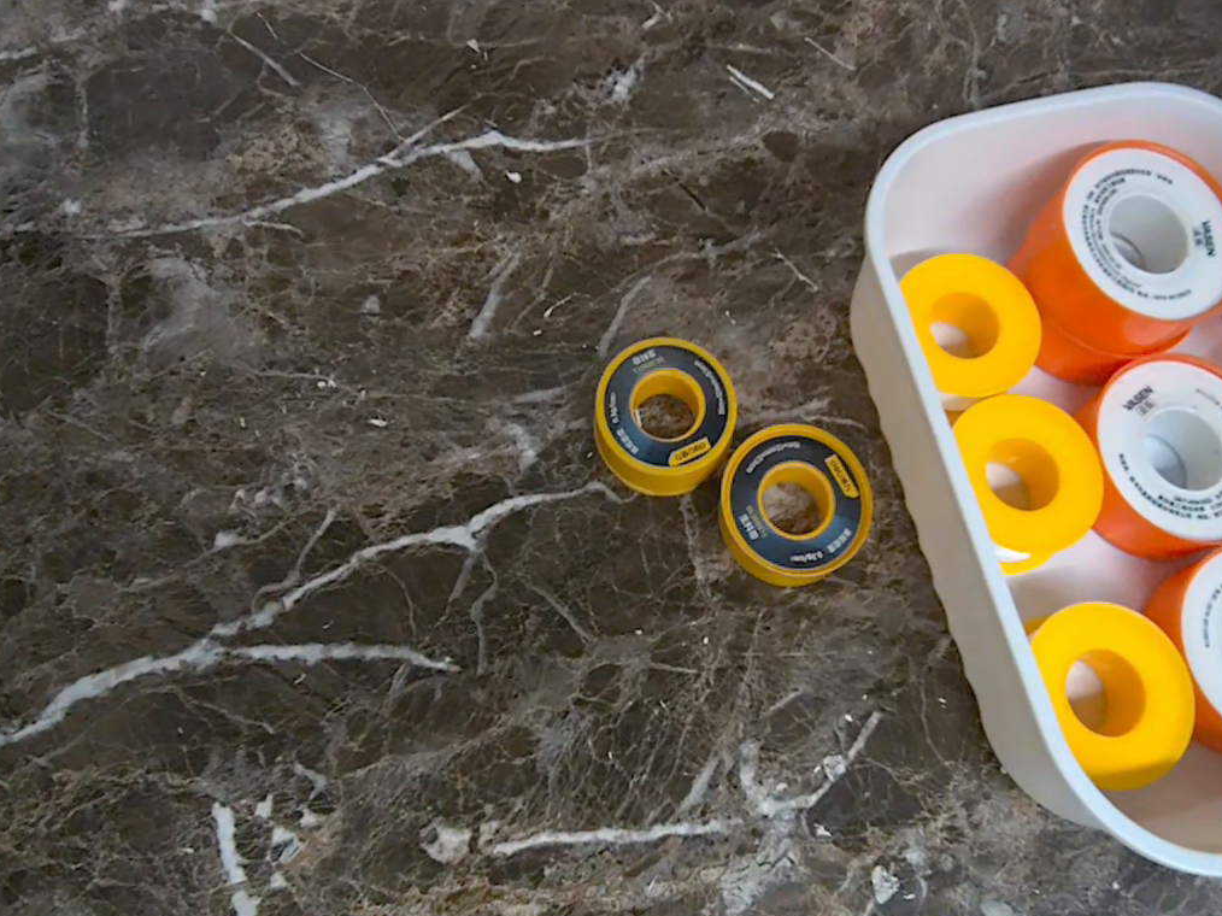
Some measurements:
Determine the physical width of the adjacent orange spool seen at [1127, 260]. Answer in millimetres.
80
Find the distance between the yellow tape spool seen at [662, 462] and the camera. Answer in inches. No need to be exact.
12
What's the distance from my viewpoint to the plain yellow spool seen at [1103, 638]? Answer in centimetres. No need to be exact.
28
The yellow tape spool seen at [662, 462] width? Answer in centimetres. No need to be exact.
5
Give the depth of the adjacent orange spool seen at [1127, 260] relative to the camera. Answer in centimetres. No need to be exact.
30
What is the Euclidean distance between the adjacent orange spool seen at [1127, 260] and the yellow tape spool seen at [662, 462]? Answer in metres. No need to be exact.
0.18
